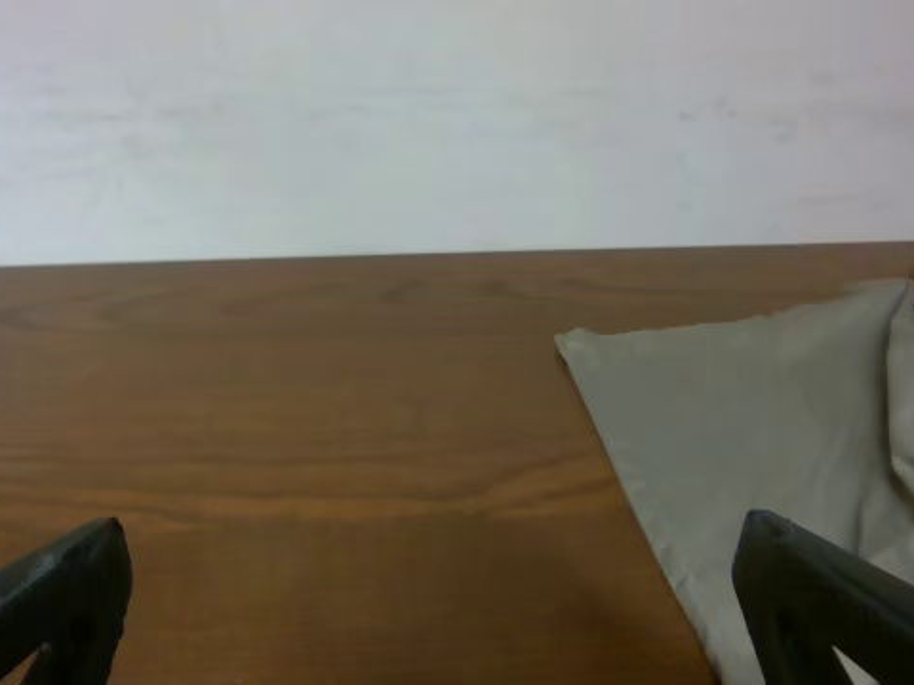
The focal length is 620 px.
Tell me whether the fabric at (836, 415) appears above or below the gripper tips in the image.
Above
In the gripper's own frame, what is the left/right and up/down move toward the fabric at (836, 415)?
Right 249 millimetres, down 127 millimetres
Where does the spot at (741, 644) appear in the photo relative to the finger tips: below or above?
Below
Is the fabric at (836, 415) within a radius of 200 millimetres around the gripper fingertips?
Nope
